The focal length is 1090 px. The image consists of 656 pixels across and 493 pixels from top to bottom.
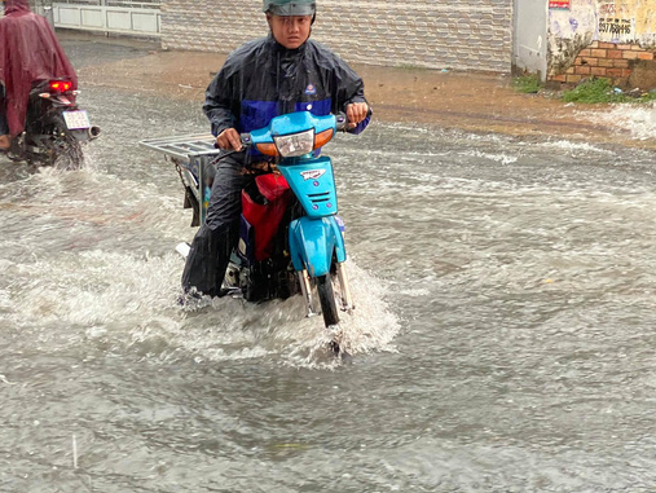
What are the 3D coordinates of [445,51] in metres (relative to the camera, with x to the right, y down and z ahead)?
(1.92, -3.18, 17.75)

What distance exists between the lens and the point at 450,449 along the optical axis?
13.8ft

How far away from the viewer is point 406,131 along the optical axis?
12.5 meters

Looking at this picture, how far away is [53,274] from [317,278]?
2.30 meters

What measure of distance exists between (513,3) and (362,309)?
1182 centimetres

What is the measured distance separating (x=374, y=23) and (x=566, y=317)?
13665 millimetres

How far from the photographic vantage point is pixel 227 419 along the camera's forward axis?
15.0 ft

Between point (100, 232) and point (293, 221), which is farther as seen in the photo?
point (100, 232)

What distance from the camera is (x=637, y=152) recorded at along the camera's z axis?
10.7 metres

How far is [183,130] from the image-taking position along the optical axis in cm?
1256

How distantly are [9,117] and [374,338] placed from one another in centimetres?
560

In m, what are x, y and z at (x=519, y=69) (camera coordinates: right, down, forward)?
(2.88, -2.67, 16.39)

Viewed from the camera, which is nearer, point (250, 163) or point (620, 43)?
point (250, 163)

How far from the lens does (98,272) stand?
682 cm

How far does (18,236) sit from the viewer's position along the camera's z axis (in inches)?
309

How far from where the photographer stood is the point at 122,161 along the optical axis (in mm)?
10719

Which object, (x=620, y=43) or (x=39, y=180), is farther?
(x=620, y=43)

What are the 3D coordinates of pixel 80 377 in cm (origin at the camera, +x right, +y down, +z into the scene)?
(-114, 60, 510)

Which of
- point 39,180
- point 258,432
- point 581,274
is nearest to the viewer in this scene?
point 258,432

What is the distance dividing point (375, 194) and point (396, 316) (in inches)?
127

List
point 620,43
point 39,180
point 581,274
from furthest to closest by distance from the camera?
point 620,43, point 39,180, point 581,274

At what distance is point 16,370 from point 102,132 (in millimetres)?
7560

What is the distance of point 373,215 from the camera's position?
828cm
